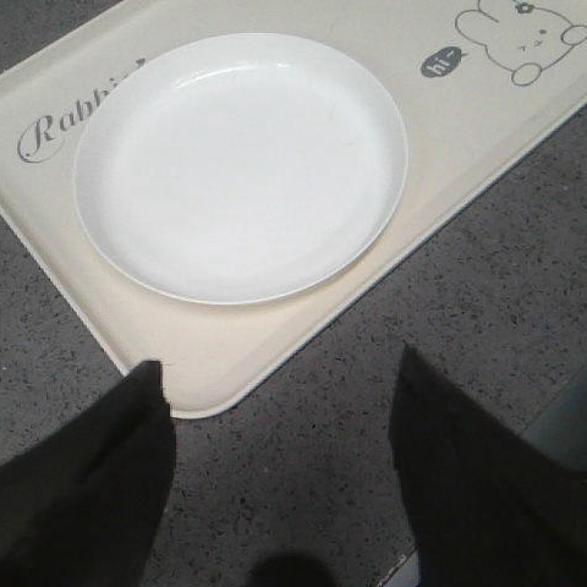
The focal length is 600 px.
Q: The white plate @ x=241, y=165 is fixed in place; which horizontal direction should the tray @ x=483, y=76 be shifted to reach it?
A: left
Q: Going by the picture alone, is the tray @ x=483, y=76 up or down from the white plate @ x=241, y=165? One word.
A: up
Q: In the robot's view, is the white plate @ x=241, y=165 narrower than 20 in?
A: yep
